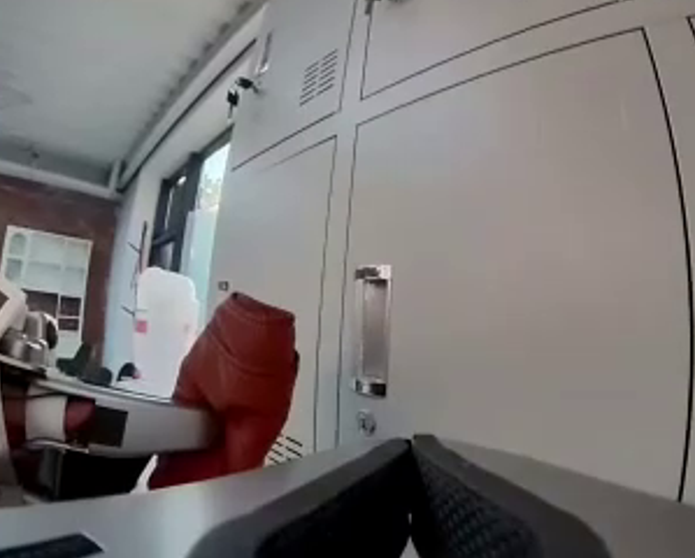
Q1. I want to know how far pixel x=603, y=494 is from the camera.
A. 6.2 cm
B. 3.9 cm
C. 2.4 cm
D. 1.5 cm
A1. A. 6.2 cm

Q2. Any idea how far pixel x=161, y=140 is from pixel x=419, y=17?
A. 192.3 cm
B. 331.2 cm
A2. B. 331.2 cm

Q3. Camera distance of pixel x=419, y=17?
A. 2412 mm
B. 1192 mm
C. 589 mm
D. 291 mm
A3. D. 291 mm

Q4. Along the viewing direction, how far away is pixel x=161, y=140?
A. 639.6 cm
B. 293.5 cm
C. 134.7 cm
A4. B. 293.5 cm

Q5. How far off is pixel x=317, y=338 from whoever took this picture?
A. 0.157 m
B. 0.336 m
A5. B. 0.336 m

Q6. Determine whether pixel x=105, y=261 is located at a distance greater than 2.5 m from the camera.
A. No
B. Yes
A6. B. Yes

